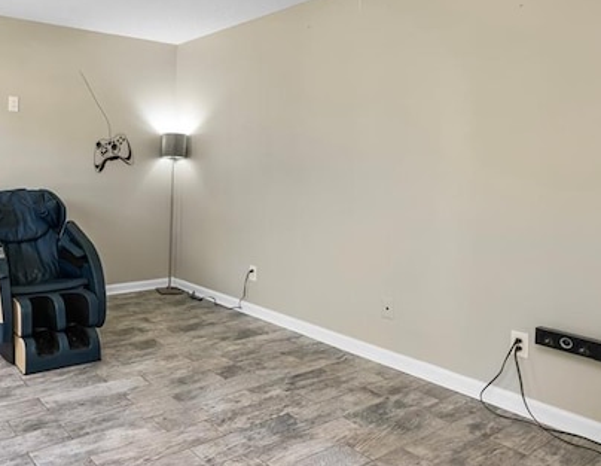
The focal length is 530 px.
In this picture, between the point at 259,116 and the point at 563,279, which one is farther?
the point at 259,116

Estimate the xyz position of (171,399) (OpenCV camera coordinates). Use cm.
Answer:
(-69, 87, 282)

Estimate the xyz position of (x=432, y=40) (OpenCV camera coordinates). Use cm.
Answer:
(75, -111, 312)

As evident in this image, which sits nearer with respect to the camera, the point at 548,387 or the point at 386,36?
the point at 548,387

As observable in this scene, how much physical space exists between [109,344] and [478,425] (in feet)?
7.57

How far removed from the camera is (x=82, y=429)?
2.45m

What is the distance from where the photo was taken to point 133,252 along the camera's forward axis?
5.03m

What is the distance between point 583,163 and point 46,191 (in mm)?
3520

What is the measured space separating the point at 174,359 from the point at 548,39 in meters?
2.74

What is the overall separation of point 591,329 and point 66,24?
4.35 metres

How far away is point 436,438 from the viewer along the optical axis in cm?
261

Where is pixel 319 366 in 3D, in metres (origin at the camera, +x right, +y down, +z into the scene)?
(0.10, 0.82, 3.42)

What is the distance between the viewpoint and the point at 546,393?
281 centimetres

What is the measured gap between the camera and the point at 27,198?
151 inches

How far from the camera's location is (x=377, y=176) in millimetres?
3470

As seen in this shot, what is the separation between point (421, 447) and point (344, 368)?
95 centimetres

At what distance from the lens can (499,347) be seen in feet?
9.77

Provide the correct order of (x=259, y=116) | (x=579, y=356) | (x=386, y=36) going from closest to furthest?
(x=579, y=356) → (x=386, y=36) → (x=259, y=116)

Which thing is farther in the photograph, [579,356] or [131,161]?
[131,161]

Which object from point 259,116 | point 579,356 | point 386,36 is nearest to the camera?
point 579,356

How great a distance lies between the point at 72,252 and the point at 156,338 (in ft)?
2.80

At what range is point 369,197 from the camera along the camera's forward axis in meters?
3.53

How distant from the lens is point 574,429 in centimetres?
271
